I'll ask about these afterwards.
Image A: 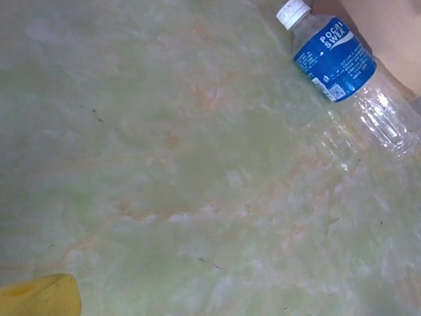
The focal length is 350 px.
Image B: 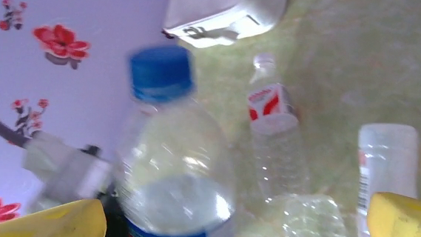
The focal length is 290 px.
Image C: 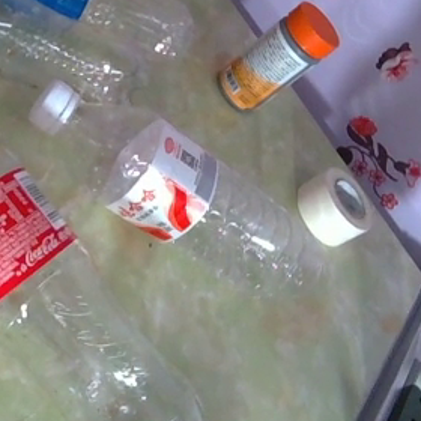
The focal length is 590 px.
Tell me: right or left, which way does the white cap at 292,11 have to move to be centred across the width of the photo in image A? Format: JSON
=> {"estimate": "left"}
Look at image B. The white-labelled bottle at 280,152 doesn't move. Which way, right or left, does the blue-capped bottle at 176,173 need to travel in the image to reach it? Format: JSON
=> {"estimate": "right"}
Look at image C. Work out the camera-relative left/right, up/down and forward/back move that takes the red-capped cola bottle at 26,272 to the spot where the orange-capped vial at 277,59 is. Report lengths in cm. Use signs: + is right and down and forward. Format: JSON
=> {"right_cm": 16.8, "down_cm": -14.4, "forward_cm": 26.1}
